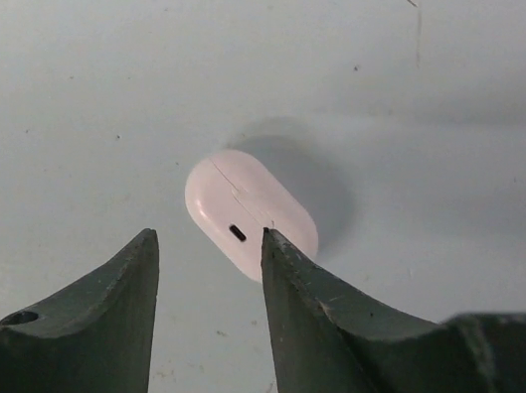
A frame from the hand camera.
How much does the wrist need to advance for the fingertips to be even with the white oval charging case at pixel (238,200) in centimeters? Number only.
3.2
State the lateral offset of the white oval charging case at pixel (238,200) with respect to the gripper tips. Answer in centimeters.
right: 1.2
